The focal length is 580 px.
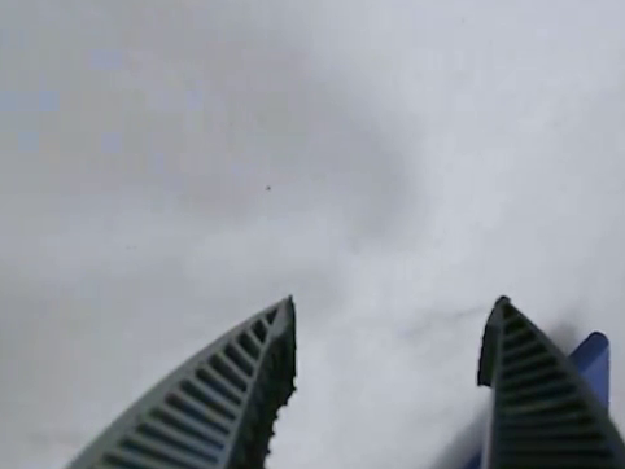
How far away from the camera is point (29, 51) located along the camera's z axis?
134 millimetres

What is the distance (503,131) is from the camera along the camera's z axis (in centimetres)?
14.4

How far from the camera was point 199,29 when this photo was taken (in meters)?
0.136

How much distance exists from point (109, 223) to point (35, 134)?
0.026 m

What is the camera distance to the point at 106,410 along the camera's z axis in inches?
5.62

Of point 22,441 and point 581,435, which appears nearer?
point 581,435

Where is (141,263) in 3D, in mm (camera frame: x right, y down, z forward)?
(-40, 7, 140)

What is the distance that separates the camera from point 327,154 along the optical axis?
141 mm

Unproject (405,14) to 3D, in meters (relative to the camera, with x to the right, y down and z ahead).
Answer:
(0.022, -0.053, 0.139)

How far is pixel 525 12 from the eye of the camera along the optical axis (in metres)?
0.141

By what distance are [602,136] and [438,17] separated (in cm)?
5.1

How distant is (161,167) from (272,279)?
0.123 feet

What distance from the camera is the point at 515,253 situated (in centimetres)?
14.7

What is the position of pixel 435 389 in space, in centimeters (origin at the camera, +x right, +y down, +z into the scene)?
(3.1, 3.9, 14.8)

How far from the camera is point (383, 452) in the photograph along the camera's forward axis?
0.488 feet

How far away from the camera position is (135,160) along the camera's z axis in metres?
0.138

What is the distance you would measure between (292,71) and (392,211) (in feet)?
0.136

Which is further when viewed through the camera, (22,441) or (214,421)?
(22,441)

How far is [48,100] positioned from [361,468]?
0.116 m

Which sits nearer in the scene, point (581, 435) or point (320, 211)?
point (581, 435)

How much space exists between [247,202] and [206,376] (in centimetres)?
5.2
